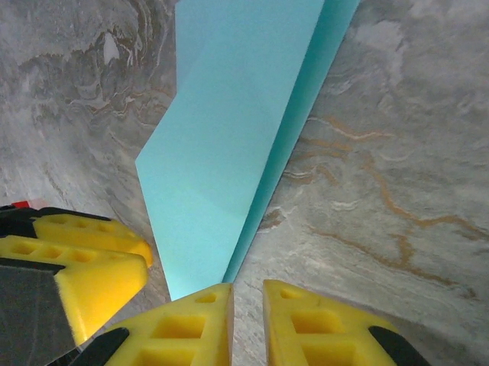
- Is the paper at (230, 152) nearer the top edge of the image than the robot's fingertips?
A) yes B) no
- A)
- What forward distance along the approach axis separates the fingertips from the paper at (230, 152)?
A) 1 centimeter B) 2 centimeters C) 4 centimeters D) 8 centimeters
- C)
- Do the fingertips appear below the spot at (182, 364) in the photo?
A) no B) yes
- A)
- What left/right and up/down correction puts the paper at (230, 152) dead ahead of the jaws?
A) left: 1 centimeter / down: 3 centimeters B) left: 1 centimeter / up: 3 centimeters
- B)
